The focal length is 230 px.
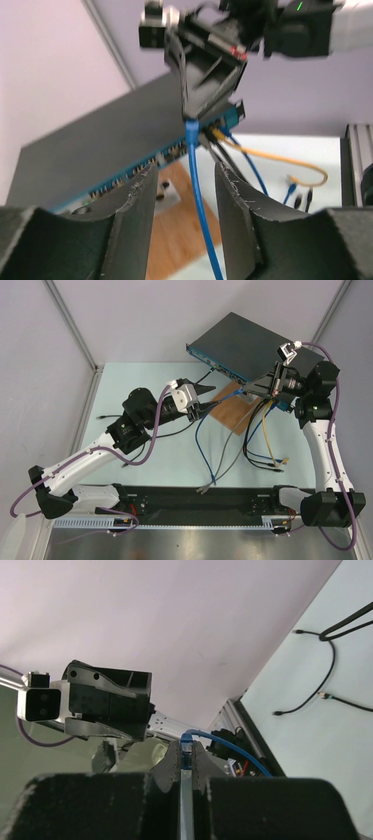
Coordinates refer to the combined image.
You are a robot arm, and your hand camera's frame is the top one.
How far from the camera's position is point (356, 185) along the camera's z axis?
1.779ft

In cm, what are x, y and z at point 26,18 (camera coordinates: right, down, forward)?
(-41.9, -31.7, 58.3)

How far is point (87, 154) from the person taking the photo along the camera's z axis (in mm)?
442

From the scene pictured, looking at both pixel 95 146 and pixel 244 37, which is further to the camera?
pixel 95 146

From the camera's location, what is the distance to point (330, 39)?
0.258 m

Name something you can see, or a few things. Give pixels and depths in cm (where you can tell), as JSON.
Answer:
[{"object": "plug", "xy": [190, 129], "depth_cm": 22.1}, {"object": "cable", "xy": [199, 198]}]

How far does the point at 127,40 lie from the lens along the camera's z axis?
0.777 m

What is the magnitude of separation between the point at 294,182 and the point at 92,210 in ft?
1.969

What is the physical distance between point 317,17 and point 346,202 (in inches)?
17.73

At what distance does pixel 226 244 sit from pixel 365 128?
0.740m

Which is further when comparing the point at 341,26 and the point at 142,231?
the point at 341,26

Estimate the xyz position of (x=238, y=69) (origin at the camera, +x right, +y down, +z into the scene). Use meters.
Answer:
(0.055, -0.080, 0.251)

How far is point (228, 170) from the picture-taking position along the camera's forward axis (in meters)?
0.129

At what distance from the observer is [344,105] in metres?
0.657

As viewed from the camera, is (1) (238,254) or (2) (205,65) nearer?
(1) (238,254)

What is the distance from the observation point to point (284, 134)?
0.785m

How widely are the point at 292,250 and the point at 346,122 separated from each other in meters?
0.788

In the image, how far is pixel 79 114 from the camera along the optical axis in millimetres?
716
